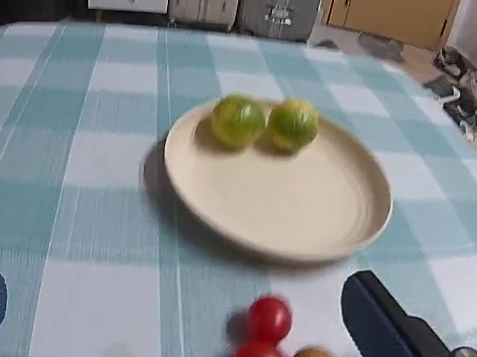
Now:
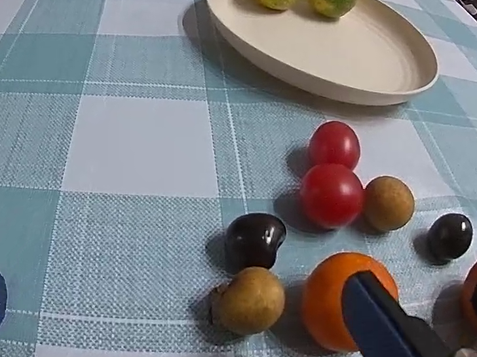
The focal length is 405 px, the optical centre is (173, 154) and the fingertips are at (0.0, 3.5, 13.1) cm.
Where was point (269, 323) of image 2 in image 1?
out of view
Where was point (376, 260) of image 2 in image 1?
out of view
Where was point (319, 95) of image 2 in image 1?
[265, 255]
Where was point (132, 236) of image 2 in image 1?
out of view
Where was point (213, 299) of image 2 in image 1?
out of view
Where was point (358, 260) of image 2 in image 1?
out of view
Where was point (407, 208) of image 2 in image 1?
out of view
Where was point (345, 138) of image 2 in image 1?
[278, 312]
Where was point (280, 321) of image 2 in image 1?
out of view
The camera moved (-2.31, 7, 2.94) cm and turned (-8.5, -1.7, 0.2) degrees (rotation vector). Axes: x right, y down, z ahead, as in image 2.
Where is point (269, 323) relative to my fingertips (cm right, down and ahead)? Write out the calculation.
Match in image 1: out of view, so can't triangulate
Estimated depth ≈ 14.4 cm
Right of the camera ≈ 3.7 cm
Down from the camera ≈ 6.6 cm
From the fingertips = (right, down, depth) - fingertips = (3.7, 6.6, 14.4) - (0.0, 3.5, 13.1) = (3.7, 3.1, 1.3) cm
Would closing now pinch that exact spot? no
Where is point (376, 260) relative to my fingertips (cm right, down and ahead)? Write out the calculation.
Match in image 1: out of view, so can't triangulate
Estimated depth ≈ 18.2 cm
Right of the camera ≈ 10.3 cm
Down from the camera ≈ 5.4 cm
From the fingertips = (right, down, depth) - fingertips = (10.3, 5.4, 18.2) - (0.0, 3.5, 13.1) = (10.3, 1.9, 5.1) cm
Would closing now pinch that exact spot? no
